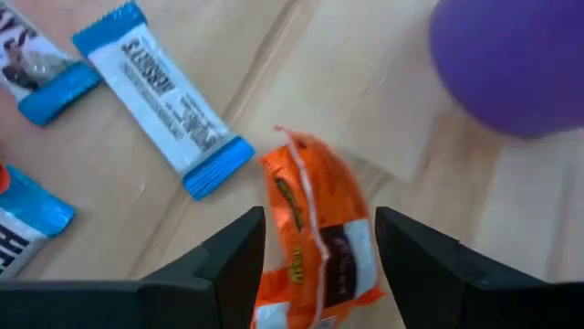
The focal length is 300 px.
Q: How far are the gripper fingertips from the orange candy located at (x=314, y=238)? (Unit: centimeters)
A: 0.8 cm.
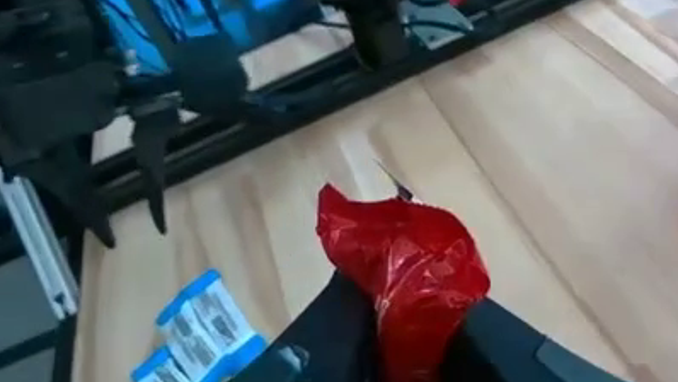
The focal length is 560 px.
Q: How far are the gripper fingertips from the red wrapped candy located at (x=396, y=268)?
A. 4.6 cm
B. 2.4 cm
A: B
